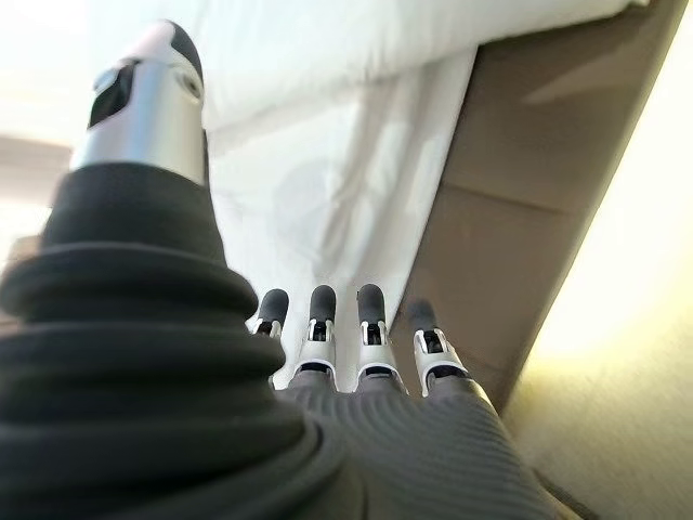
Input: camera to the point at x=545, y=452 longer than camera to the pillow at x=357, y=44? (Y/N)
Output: Y
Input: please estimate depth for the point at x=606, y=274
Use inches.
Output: 19.3in
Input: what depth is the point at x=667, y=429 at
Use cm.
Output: 42.7cm
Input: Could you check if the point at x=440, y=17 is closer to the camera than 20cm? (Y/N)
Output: N
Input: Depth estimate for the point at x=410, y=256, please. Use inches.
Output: 19.7in
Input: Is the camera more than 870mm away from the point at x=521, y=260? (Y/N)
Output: N
